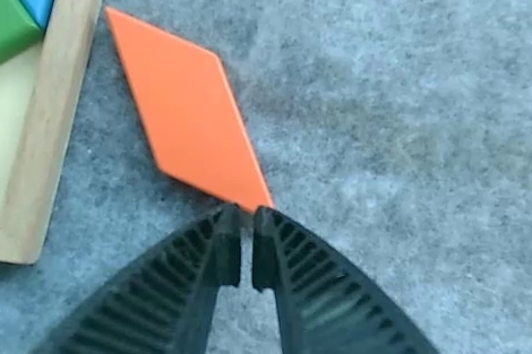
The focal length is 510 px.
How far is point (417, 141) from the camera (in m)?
0.150
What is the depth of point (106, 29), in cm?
14.9
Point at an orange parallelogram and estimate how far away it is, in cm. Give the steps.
Position in the image: (189, 115)
Endpoints: (143, 123), (231, 91)
Size in pixels = √((231 − 143)² + (123 − 91)²) = 94 px
Physical size ≈ 2.5 cm
Distance = focal length × physical size / size in pixels = 510 × 2.5 / 94 = 13.6 cm
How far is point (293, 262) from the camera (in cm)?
10.4
